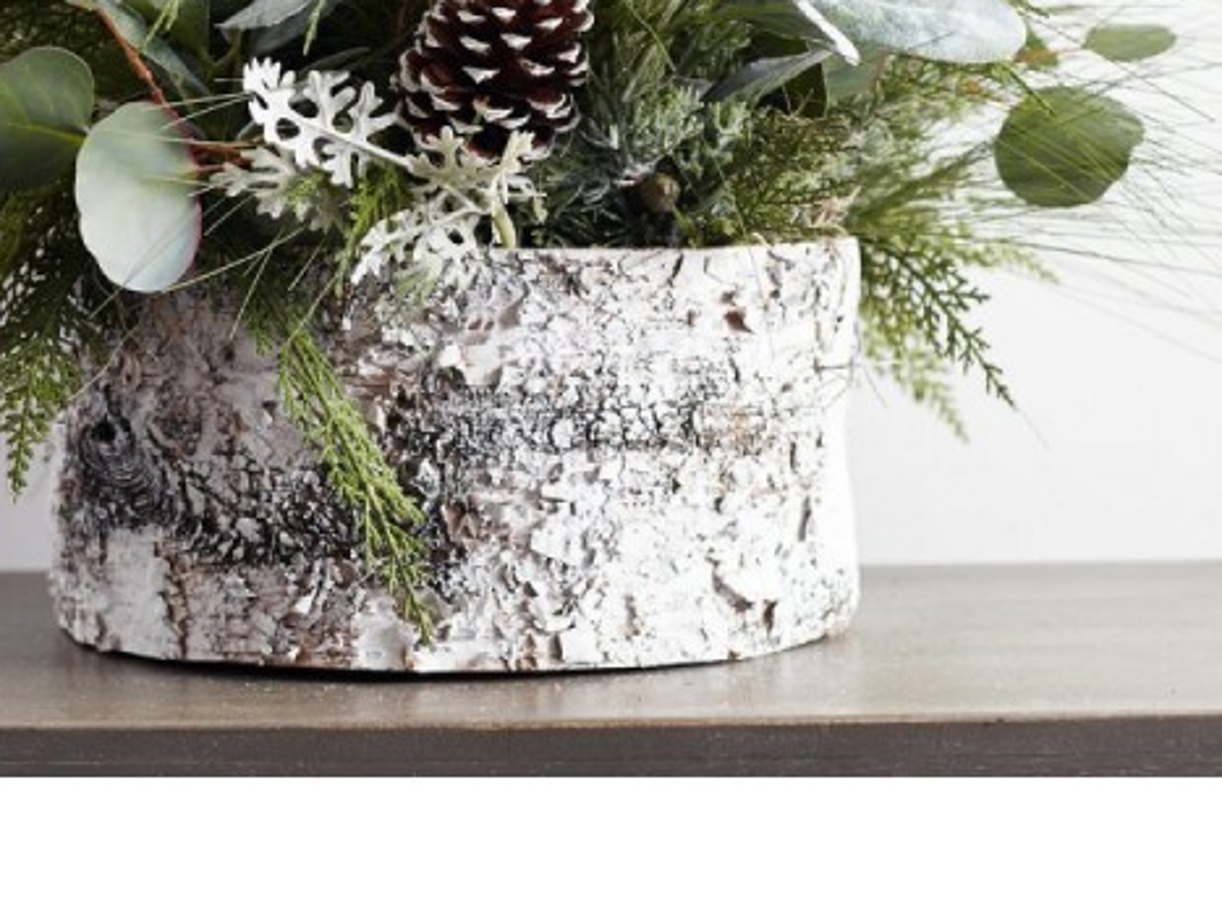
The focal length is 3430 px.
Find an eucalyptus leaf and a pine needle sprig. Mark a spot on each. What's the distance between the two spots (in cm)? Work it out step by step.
Eucalyptus leaf: pixel (919, 9), depth ≈ 107.8 cm
Pine needle sprig: pixel (346, 448), depth ≈ 105.2 cm
Offset in the image plane ≈ 22.5 cm
Depth offset = 107.8 - 105.2 = 2.6 cm
Total distance = √(offset in the image plane² + depth offset²) = √(22.5² + 2.6²) = 22.6 cm
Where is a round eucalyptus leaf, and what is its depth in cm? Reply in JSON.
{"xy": [139, 200], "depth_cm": 104.0}
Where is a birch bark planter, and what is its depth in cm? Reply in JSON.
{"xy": [508, 454], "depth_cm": 107.1}
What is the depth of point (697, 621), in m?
1.088
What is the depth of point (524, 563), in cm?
107.1
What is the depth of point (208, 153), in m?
1.070
